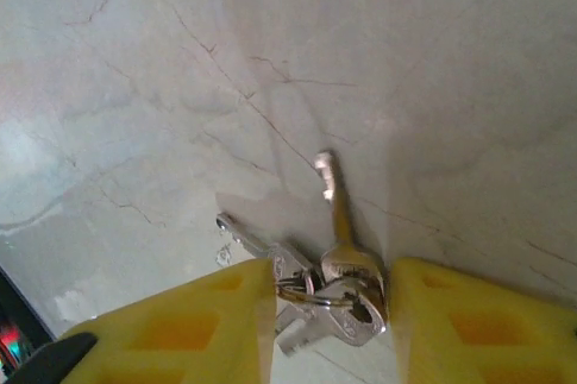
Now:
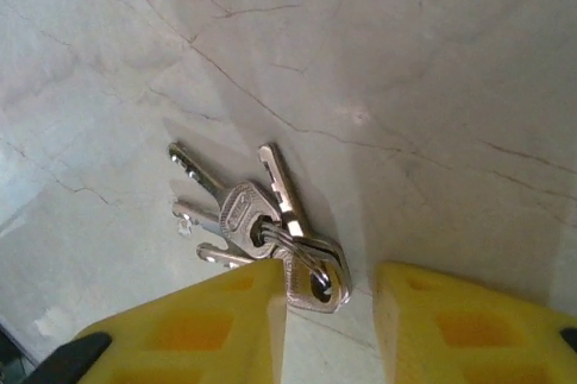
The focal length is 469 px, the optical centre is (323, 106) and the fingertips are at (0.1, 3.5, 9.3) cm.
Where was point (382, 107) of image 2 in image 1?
[426, 189]
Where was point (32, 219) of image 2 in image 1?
[75, 221]
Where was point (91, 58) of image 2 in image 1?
[149, 94]
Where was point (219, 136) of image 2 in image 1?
[266, 184]
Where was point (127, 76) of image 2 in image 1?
[183, 116]
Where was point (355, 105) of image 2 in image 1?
[400, 182]
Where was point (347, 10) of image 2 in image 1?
[402, 98]
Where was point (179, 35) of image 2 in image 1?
[236, 89]
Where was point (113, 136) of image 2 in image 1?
[163, 165]
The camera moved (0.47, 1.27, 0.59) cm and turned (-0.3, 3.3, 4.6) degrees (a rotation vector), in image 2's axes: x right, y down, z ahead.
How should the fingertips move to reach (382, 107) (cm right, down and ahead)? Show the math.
In image 1: (426, 189)
Lens distortion: small
With the camera's turn undone = (426, 189) rotated by (0.3, -3.3, -4.6) degrees = (404, 178)
Disparity in y = 178 − 107 = 71 px
Pixels from centre = 178 − 106 = 72 px
Depth = (focal length × move down − pixels from centre × move ahead) / disparity = (469 × 1.27 − 72 × 0.59) / 71 = (595.63 − 42.48) / 71 = 553.15 / 71 = 7.8 cm
Right of the camera = (x − centre x) × depth / focal length = (382 − 323) × 7.8 / 469 = 1.0 cm
Down from the camera = (y − centre y) × depth / focal length = (107 − 106) × 7.8 / 469 = 0.0 cm
From the fingertips = (right, down, depth) − fingertips = (1.0, 0.0, 7.8) − (0.1, 3.5, 9.3) = (0.9, -3.5, -1.5) cm
Is that point where the fingertips would close? no
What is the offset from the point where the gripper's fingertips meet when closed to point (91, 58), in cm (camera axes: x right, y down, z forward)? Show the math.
In image 1: (149, 94)
Lens distortion: small
With the camera's turn undone = (149, 94) rotated by (0.3, -3.3, -4.6) degrees = (117, 107)
Disparity in y = 107 − 58 = 49 px
Pixels from centre = 107 − 106 = 1 px
Depth = (focal length × move down − pixels from centre × move ahead) / disparity = (469 × 1.27 − 1 × 0.59) / 49 = (595.63 − 0.59) / 49 = 595.04 / 49 = 12.1 cm
Right of the camera = (x − centre x) × depth / focal length = (91 − 323) × 12.1 / 469 = -6.0 cm
Down from the camera = (y − centre y) × depth / focal length = (58 − 106) × 12.1 / 469 = -1.2 cm
From the fingertips = (right, down, depth) − fingertips = (-6.0, -1.2, 12.1) − (0.1, 3.5, 9.3) = (-6.1, -4.7, 2.8) cm
Is that point where the fingertips would close? no
